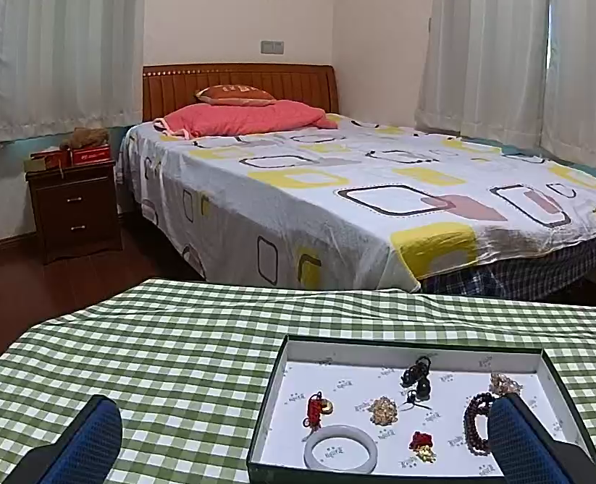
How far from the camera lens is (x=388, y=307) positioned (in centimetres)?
69.1

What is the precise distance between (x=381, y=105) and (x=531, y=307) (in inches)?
90.82

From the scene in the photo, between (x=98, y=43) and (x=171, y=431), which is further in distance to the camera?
(x=98, y=43)

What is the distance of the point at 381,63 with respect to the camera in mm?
2714

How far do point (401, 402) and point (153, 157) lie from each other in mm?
1772

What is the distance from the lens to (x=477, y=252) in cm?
86.8

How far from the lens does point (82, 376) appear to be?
0.498 metres

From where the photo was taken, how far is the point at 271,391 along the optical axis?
1.482ft

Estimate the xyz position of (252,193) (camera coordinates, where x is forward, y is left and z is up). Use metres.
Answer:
(1.168, 0.120, 0.128)

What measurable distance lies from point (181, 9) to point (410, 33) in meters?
1.401

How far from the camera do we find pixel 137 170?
84.45 inches

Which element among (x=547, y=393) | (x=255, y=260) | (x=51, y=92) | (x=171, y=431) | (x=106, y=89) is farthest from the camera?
(x=106, y=89)

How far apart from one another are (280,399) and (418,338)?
0.216 metres

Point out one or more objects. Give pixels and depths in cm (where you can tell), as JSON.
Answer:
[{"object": "red-and-gold charm", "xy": [424, 446], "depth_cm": 39.7}, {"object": "pale white bangle", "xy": [340, 447]}]

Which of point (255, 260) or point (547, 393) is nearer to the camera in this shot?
point (547, 393)

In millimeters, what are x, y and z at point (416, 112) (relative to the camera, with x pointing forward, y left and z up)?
(2544, -702, 786)

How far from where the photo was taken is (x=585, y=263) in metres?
1.253

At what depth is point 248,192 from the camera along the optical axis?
1.185 meters
